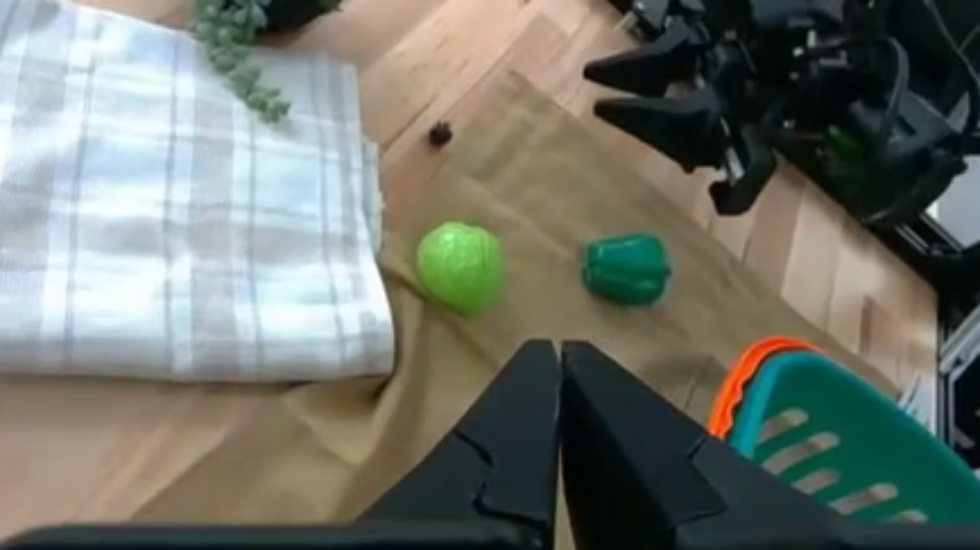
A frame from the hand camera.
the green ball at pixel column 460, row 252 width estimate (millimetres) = 48
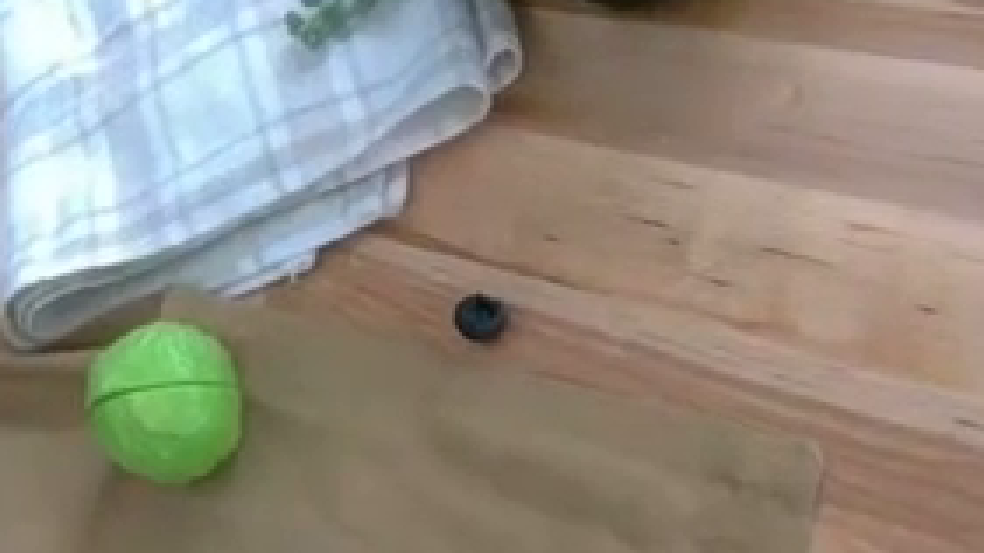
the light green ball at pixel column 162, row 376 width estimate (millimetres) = 48
